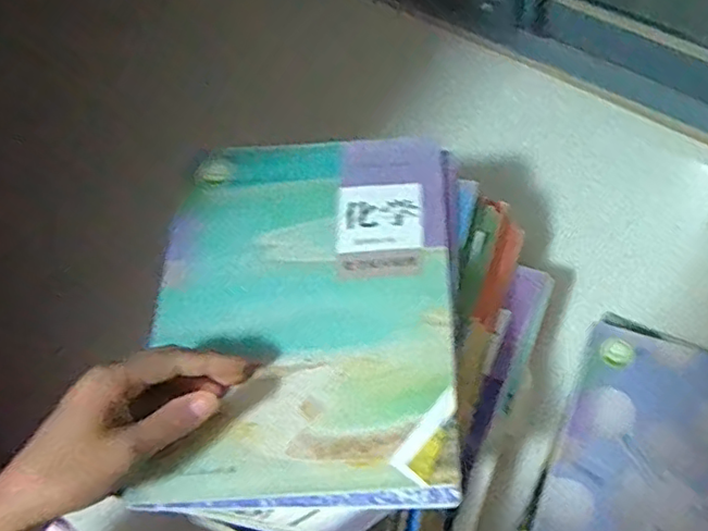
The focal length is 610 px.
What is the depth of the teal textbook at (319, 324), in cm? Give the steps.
Opposite edges: (294, 144), (294, 505)
True size ≈ 26.0 cm
Size in the image = 505 - 144 = 361 px
Depth = focal length × true size / size in the image = 610 × 26.0 / 361 = 43.9 cm
